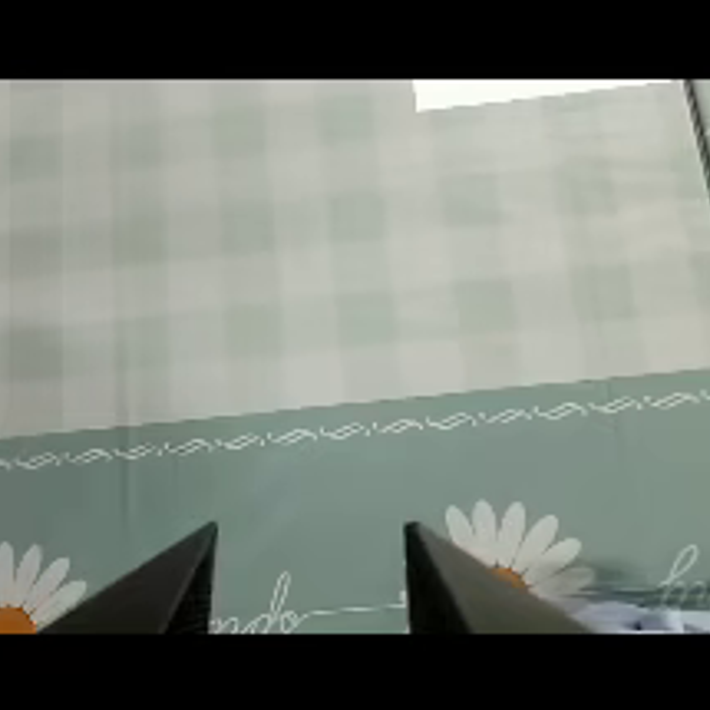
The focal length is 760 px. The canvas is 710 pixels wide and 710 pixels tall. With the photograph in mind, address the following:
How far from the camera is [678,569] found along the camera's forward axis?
477 mm

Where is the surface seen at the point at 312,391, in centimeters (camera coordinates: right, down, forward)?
(-3.0, 2.5, 52.4)

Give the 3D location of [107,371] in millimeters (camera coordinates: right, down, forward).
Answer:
(-177, 12, 532)

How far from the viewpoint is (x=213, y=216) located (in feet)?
1.85

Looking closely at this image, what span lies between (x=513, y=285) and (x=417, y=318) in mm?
71

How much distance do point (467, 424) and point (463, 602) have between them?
1.217 ft

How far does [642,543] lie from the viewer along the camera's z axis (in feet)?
1.59

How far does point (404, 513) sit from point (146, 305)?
23.7 cm

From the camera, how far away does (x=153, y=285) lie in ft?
1.80

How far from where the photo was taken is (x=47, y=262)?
21.96 inches

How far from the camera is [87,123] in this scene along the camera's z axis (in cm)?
58.9

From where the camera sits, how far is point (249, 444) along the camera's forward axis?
51.3 cm

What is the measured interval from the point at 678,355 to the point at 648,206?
111 mm

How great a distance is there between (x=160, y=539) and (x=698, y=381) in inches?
14.65

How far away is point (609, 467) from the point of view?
0.50 m

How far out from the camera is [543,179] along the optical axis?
56.7 cm

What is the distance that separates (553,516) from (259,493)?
7.57 inches

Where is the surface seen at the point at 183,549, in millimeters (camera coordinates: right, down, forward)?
(-39, 44, 169)
